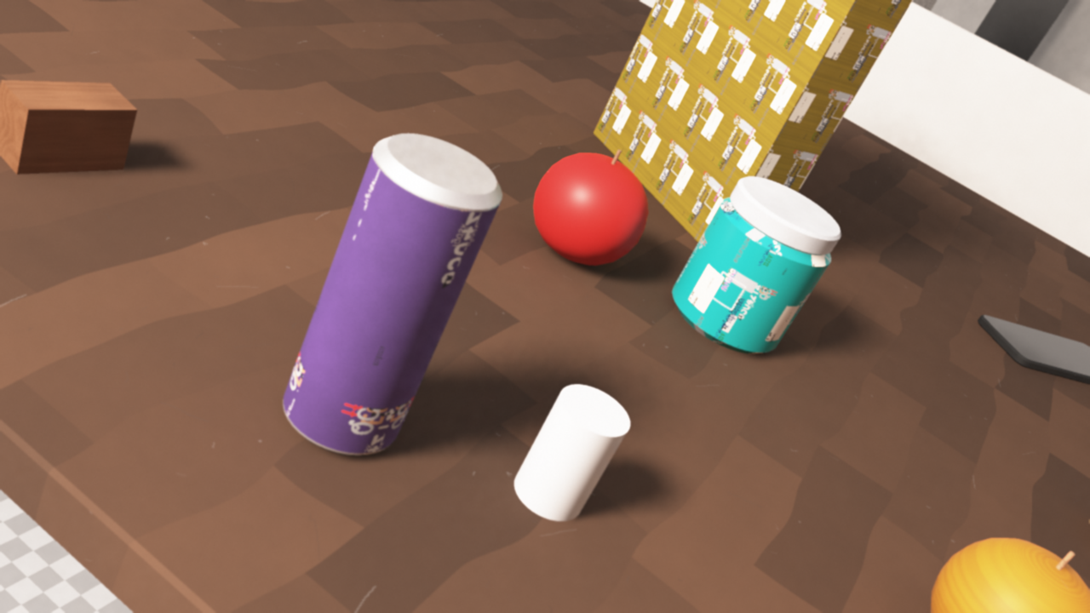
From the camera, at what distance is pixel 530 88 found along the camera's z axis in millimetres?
974

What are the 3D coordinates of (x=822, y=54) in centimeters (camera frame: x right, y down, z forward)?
(20.0, -18.2, 72.3)

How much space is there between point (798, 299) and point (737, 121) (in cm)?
19.1

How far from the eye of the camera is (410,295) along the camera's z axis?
38.9cm

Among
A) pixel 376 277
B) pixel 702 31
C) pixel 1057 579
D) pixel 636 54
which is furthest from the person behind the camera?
pixel 636 54

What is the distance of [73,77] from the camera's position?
0.614 m

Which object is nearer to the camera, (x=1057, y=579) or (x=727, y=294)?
(x=1057, y=579)

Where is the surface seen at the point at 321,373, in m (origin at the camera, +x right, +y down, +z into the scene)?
(-0.092, 0.027, 0.412)

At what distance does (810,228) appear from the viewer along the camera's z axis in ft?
2.087

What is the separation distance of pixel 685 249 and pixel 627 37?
0.619 meters

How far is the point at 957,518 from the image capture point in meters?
0.610

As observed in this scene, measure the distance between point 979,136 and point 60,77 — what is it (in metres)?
1.208

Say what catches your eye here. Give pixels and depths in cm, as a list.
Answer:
- jar (755, 266): 64.0 cm
- cylinder (571, 452): 43.6 cm

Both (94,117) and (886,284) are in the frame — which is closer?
(94,117)

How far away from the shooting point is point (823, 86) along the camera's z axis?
0.742m

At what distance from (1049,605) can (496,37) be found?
801 mm

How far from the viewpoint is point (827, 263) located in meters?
0.655

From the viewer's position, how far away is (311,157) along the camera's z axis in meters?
0.657
